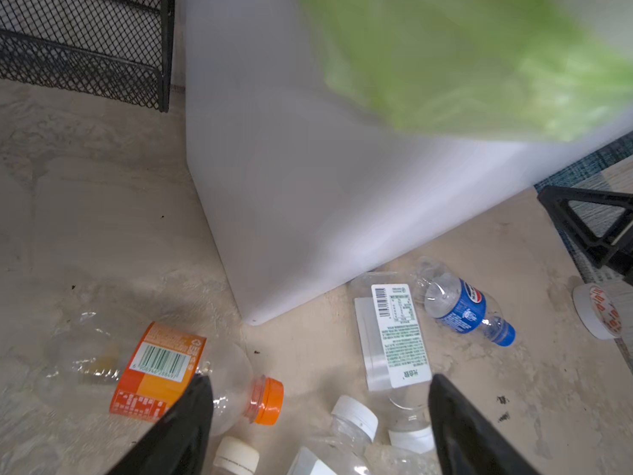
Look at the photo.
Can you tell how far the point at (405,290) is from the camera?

0.322 metres

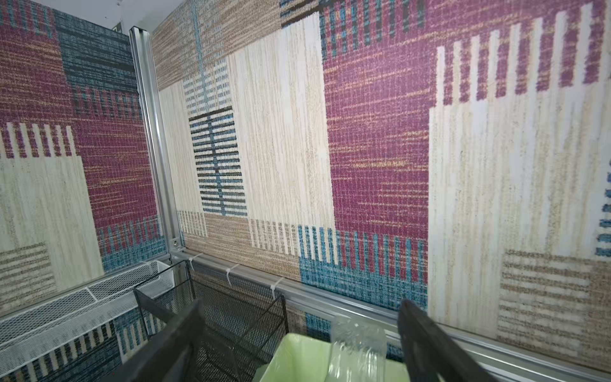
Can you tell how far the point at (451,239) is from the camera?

0.269 metres

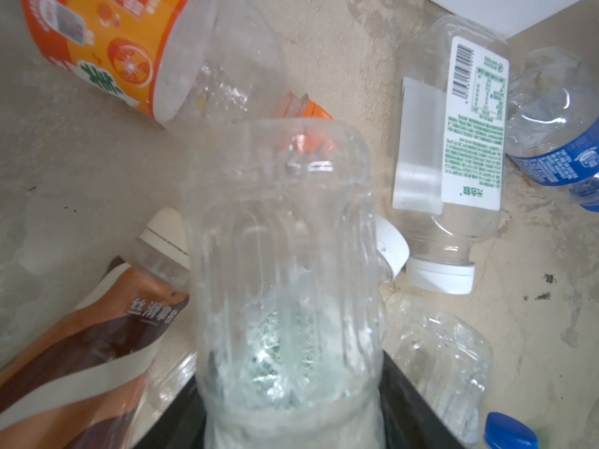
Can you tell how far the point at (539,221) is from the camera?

0.246 metres

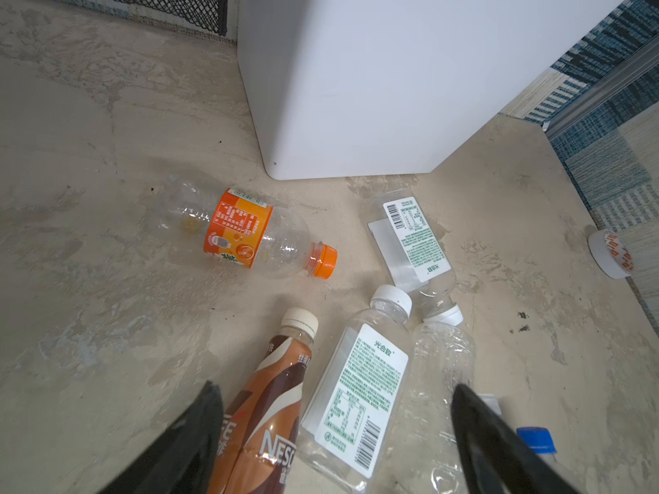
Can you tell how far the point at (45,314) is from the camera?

0.207 metres

